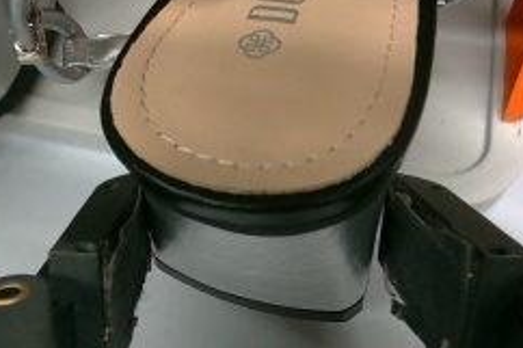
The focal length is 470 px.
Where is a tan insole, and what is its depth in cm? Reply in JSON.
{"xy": [264, 81], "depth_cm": 7.8}
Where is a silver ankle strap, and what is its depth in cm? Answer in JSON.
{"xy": [89, 52], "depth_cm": 13.8}
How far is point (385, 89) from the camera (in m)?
0.073
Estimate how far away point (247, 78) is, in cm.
7.8
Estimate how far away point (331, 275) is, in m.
0.082
